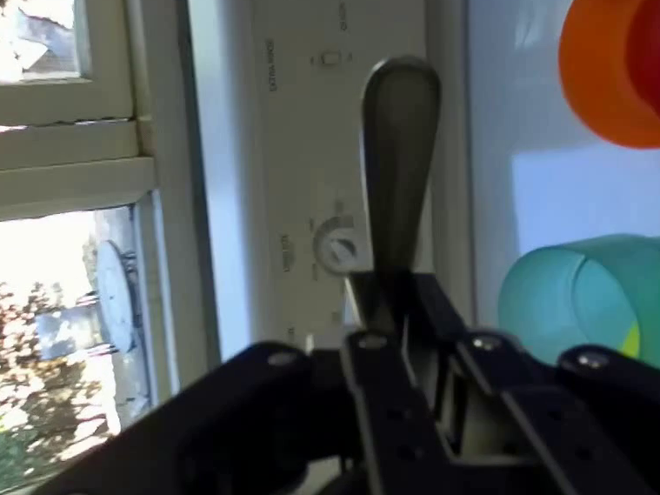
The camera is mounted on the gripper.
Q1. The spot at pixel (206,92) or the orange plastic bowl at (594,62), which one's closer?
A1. orange plastic bowl at (594,62)

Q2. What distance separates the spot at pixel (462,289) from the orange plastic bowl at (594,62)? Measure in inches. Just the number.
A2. 8.8

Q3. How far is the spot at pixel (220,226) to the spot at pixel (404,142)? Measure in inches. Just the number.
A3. 17.2

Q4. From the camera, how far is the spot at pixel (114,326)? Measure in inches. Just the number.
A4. 30.3

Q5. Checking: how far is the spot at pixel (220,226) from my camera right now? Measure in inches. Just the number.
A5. 22.9

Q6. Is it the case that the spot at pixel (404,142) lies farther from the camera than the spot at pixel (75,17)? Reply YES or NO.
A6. NO.

